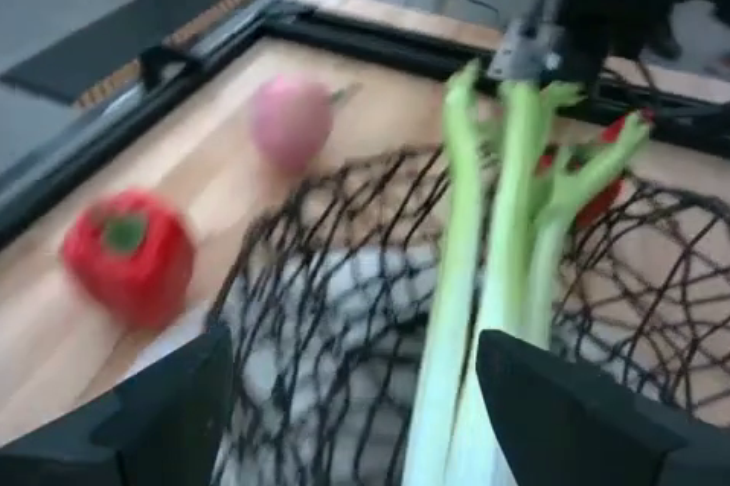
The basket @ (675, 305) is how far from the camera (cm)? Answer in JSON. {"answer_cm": 35.3}
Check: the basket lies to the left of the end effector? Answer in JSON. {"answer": false}
